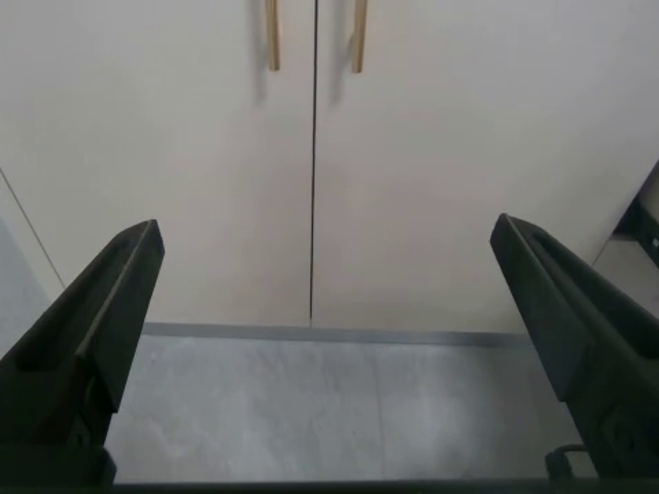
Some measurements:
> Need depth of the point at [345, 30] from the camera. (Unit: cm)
Approx. 44.8 cm
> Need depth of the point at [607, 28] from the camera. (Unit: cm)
Approx. 45.5 cm
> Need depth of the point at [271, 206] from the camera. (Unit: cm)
Approx. 59.4 cm
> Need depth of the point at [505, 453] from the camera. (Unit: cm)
Approx. 73.8 cm
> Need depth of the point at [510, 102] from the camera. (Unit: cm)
Approx. 50.5 cm
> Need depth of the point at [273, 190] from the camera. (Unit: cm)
Approx. 57.5 cm
